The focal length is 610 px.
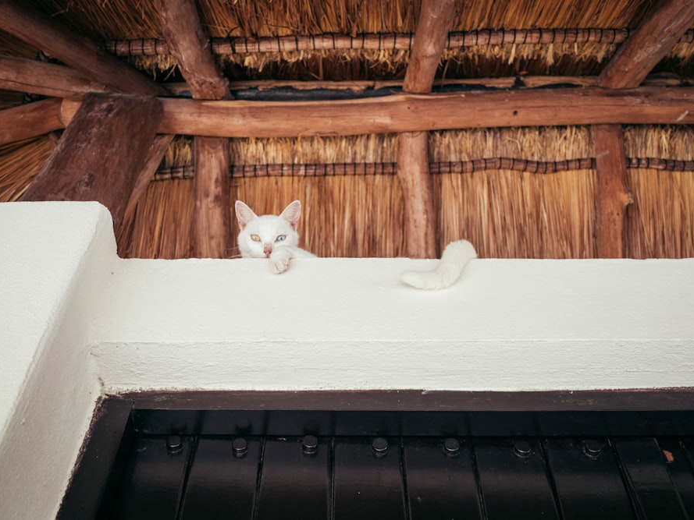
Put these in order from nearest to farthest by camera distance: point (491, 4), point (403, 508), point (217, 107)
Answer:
1. point (403, 508)
2. point (491, 4)
3. point (217, 107)

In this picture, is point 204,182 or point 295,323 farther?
point 204,182

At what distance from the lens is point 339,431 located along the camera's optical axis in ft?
3.40

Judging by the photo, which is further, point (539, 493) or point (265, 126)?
point (265, 126)

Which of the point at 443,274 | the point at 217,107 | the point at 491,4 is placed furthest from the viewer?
the point at 217,107

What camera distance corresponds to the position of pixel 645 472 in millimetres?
977

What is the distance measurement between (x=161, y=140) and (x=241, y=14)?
57cm

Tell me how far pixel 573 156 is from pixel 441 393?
1503mm

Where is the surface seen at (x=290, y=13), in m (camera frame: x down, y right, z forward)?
(-0.75, -0.17, 1.84)

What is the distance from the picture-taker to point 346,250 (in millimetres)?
2283

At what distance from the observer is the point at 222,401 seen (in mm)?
1024

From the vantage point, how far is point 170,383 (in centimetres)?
105

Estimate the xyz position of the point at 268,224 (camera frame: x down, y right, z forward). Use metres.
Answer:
(-0.12, -0.27, 2.05)

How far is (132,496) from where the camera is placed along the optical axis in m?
0.94

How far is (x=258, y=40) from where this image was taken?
1960mm

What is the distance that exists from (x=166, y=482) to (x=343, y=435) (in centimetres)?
29

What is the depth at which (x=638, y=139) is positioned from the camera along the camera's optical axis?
7.32 feet

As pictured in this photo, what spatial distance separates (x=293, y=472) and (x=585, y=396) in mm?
505

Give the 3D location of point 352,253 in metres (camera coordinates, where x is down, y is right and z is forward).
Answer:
(-0.02, 0.02, 2.28)

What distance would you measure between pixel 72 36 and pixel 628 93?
1.83 metres

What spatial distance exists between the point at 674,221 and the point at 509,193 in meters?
0.60

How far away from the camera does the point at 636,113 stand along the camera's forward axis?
2.10 meters

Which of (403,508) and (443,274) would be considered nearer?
(403,508)
